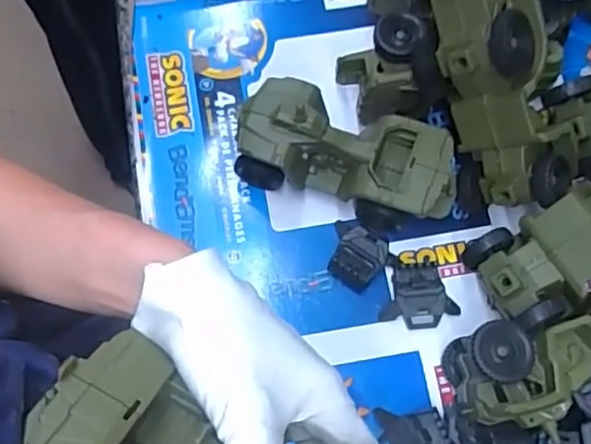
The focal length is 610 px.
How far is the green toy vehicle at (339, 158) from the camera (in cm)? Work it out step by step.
Opposite edges: (237, 126), (456, 168)
Actual size ≈ 19.1 cm
Size in the image = sqrt((456 - 237)^2 + (168 - 126)^2) = 223 px
Depth = focal length * actual size / size in the image = 610 * 19.1 / 223 = 52.2 cm
